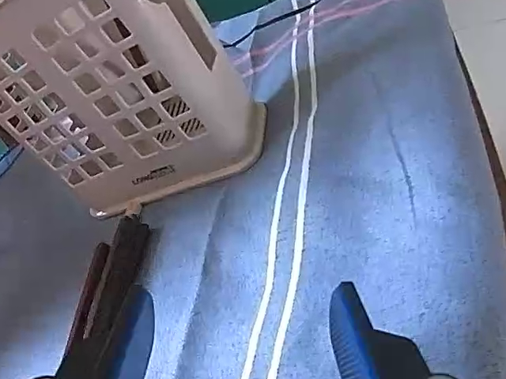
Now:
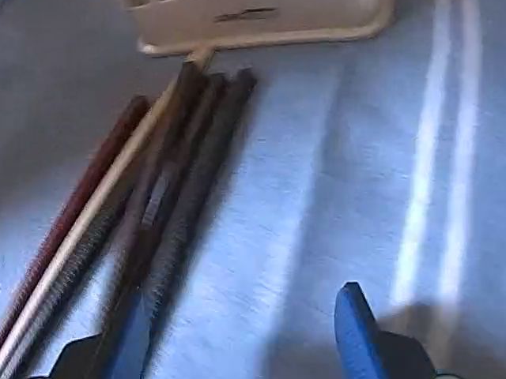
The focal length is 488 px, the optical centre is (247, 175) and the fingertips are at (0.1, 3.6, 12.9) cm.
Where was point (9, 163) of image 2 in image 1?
[9, 315]
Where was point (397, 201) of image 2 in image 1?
[251, 295]
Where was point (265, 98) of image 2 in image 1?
[172, 235]
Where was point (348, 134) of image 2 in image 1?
[222, 251]
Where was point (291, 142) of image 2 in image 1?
[186, 266]
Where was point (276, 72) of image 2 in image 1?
[182, 213]
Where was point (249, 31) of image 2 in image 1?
[161, 185]
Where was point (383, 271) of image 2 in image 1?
[240, 347]
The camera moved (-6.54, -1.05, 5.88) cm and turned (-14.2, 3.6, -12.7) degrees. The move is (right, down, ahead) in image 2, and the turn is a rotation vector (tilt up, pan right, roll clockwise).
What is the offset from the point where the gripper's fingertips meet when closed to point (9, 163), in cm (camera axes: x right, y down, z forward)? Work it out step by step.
In image 1: (9, 315)
Lens distortion: too large to triangulate
Depth ≈ 23.0 cm
Right of the camera ≈ -12.2 cm
Down from the camera ≈ -0.6 cm
Offset = (right, down, depth) − fingertips = (-12.2, -0.6, 23.0) − (0.1, 3.6, 12.9) = (-12.3, -4.2, 10.1) cm
Between the fingers? no
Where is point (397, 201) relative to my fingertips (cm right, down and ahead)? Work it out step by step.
In image 1: (251, 295)
Lens distortion: small
With the camera's turn undone = (251, 295) rotated by (14.2, -3.6, 12.7) degrees = (208, 167)
Disparity in x = 208 − 397 = -189 px
Pixels from centre = 208 − 247 = -39 px
Depth = (focal length × move right − pixels from centre × move ahead) / disparity = (488 × (-6.54) − (-39) × 5.88) / (-189) = (-3191.52 − (-229.32)) / (-189) = -2962.2 / (-189) = 15.7 cm
Right of the camera ≈ 5.0 cm
Down from the camera ≈ 0.9 cm
Offset = (right, down, depth) − fingertips = (5.0, 0.9, 15.7) − (0.1, 3.6, 12.9) = (4.9, -2.7, 2.8) cm
Between the fingers? no
